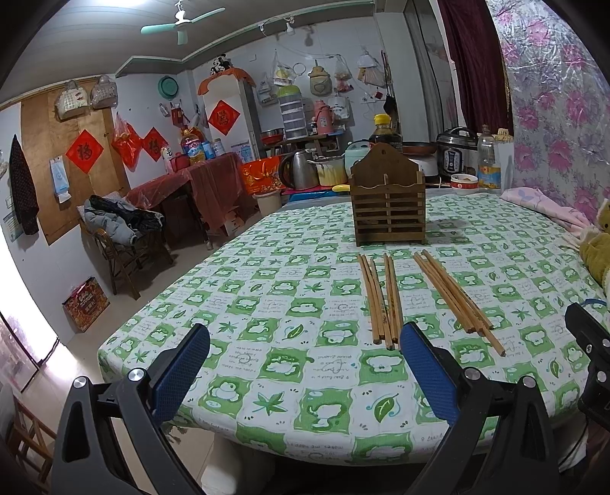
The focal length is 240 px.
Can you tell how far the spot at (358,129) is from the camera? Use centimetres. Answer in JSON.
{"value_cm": 229.4}
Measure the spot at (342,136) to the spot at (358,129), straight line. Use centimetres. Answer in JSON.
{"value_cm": 23.0}
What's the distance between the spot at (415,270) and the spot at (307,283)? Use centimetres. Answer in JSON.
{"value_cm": 17.1}
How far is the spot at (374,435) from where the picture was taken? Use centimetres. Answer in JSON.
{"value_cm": 13.1}
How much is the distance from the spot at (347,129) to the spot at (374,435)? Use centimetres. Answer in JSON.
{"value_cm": 270.5}
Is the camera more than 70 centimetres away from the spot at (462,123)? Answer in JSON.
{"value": true}
